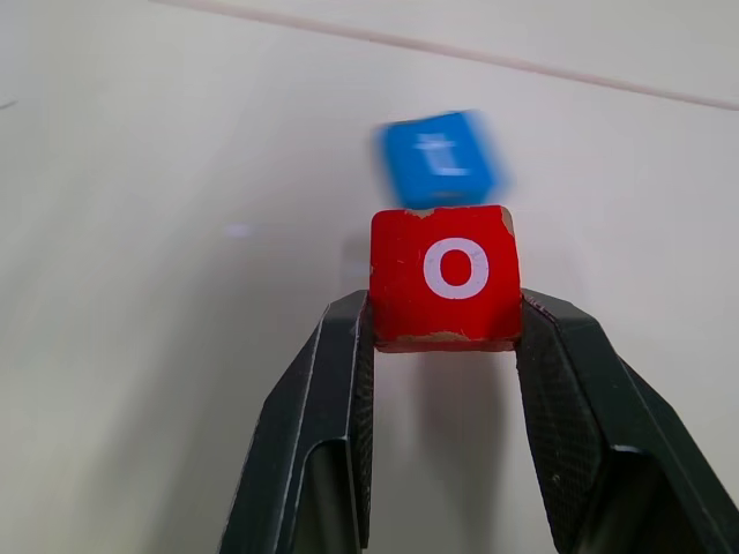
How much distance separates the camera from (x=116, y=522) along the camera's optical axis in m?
0.095

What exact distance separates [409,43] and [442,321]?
0.126 metres

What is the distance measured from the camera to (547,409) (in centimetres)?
7.5

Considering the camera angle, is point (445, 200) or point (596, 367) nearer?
point (596, 367)

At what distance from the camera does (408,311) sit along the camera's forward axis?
94 mm

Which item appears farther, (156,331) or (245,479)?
(156,331)

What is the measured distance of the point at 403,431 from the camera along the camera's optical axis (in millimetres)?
103

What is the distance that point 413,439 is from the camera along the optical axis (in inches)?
4.03

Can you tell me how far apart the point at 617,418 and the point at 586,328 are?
1.7cm

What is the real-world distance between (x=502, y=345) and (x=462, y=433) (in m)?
0.024

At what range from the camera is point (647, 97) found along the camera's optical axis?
0.544ft

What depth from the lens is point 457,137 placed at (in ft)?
0.431

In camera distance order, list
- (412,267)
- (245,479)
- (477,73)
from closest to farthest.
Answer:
(245,479), (412,267), (477,73)

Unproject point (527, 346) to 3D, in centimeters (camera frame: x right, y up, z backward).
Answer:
(3.1, -1.4, -8.7)

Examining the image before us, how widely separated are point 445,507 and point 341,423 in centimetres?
4.8

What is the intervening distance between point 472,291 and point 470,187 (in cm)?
4.2

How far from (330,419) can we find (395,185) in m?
0.081

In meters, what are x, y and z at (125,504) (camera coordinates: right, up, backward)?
(-0.051, -0.049, -0.097)

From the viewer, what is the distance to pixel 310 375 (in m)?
0.069

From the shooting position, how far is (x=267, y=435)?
0.204 ft

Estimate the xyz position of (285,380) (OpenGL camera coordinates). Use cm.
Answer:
(-1.2, -1.6, -7.0)

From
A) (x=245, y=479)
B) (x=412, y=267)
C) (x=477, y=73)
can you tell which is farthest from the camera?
(x=477, y=73)

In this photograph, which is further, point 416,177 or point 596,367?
point 416,177
